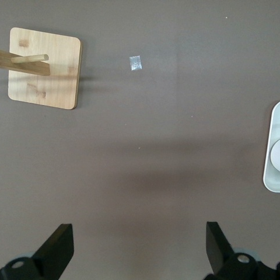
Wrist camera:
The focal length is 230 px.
Compare the depth of the surface at (161,248) and the tray located at (273,122). Which is farther? the surface at (161,248)
Find the distance between the surface at (35,267) and the camera. A rough figure will do. about 104 millimetres
Please compute the straight-line distance between the tray located at (273,122) and the surface at (52,181). A rough figure will do. about 553 millimetres
